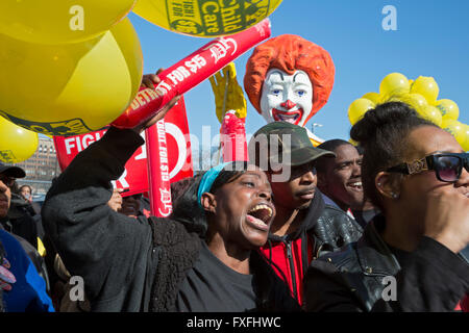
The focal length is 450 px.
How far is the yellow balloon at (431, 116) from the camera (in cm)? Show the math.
Edges: (422, 109), (442, 121)
Real span ≈ 29.2 cm
Apparent span = √((442 - 422)² + (121 - 109)²) = 23 px
Distance from the camera = focal length × real span / apparent span = 450 × 29.2 / 23 = 571.3 cm
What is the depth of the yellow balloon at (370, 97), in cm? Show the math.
Edges: (364, 94), (380, 102)
Real span ≈ 26.8 cm
Apparent span = √((380 - 364)² + (102 - 94)²) = 18 px
Distance from the camera = focal length × real span / apparent span = 450 × 26.8 / 18 = 670.0 cm
